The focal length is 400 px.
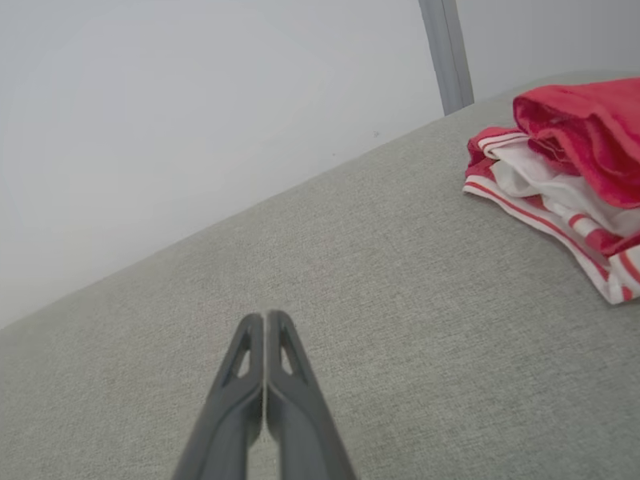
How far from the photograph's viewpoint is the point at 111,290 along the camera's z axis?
1.375 feet

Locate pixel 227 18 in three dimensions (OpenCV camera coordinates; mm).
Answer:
(-124, -298, 529)

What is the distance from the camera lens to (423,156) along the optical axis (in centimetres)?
39.6

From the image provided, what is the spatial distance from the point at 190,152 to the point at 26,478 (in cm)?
47.4

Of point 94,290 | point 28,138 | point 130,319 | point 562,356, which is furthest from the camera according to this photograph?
point 28,138

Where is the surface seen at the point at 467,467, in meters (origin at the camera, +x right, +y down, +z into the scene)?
(0.061, 0.095, 0.172)

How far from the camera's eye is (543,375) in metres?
0.189

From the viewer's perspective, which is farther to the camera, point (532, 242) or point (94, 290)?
point (94, 290)

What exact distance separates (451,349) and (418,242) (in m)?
0.092

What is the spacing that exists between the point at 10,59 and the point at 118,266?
1.154 feet

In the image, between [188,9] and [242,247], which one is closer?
[242,247]

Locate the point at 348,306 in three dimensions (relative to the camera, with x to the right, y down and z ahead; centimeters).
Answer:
(1.7, 4.3, 26.0)

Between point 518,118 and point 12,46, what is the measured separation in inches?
23.97

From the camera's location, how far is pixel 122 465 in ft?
0.729

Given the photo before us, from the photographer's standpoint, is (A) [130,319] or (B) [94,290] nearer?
(A) [130,319]

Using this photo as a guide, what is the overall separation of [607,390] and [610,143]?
0.392 feet

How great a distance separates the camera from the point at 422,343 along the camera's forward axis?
0.222m

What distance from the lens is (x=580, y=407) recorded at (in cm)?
17.5

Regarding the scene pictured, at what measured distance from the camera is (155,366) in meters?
0.277

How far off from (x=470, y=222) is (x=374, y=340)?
0.366ft

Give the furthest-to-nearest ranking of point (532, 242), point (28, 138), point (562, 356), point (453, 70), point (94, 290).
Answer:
point (453, 70)
point (28, 138)
point (94, 290)
point (532, 242)
point (562, 356)

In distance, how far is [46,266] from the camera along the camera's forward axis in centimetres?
64.3

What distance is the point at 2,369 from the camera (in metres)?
0.375
